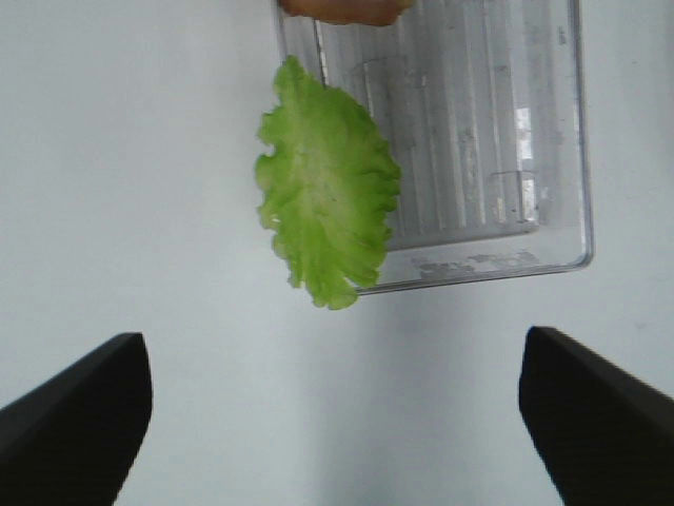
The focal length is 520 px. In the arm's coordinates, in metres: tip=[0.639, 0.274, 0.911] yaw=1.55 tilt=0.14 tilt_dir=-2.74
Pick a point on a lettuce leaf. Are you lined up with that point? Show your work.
Lettuce leaf: pixel (329, 200)
Going straight down, the gripper lands at: (346, 222)
Error right in the picture ~ -0.008 m
Error up in the picture ~ 0.013 m
Picture right, in the arm's axes = (cos(yaw), sin(yaw)) = (cos(1.55), sin(1.55)) = (0.021, 1.000)
Picture up, in the arm's axes = (-sin(yaw), cos(yaw)) = (-1.000, 0.021)
Move = error right * picture right + error up * picture up = -0.008 * (0.021, 1.000) + 0.013 * (-1.000, 0.021) = (-0.013, -0.008) m
New position = tip + move = (0.639, 0.274) + (-0.013, -0.008) = (0.626, 0.266) m
Distance to move = sqrt((-0.013)**2 + (-0.008)**2) = 0.015 m
Lined up (within 0.02 m)? 0.015 < 0.02, so yes
